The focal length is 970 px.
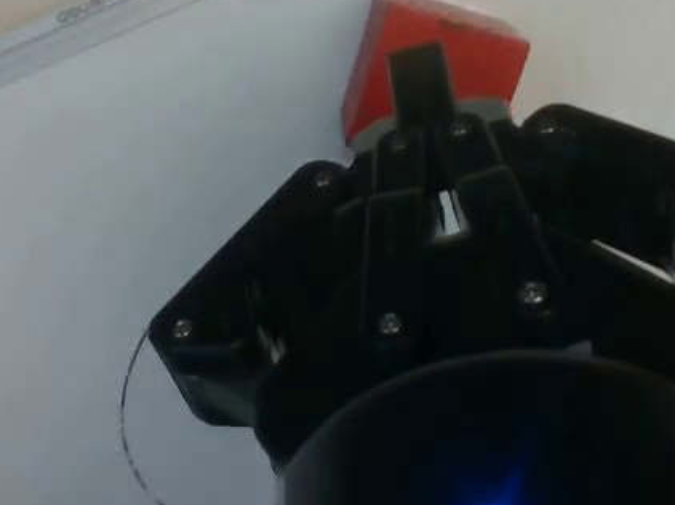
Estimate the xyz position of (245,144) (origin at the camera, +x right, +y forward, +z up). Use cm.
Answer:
(-3.5, 37.1, 4.2)

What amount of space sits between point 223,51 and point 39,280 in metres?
0.122

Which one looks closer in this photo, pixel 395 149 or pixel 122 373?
pixel 395 149

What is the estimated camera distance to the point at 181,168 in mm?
375

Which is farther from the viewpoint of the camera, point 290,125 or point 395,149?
point 290,125

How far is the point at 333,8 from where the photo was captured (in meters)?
0.351

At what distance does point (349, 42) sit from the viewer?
35.6 centimetres

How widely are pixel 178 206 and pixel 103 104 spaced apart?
0.049 m

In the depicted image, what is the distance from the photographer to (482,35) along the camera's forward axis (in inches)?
12.81

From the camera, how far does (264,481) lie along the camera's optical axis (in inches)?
17.32

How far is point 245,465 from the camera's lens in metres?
0.435

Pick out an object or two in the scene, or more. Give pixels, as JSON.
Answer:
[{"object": "cube", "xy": [451, 50]}]

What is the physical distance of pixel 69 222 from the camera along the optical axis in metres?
0.384

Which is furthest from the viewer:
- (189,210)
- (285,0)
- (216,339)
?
(189,210)

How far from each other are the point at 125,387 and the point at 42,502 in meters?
0.073

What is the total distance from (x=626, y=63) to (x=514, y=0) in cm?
4.8

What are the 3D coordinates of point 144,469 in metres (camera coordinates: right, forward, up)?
(-0.086, 0.435, -0.096)

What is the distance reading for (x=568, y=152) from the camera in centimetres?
18.2
